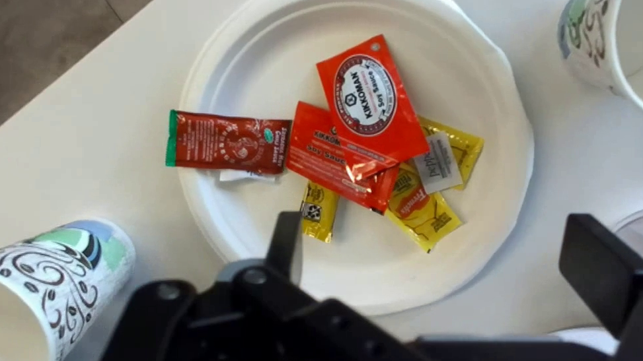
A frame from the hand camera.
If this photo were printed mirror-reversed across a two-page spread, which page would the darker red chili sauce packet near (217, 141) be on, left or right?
right
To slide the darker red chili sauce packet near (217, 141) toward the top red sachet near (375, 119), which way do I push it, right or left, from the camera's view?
right
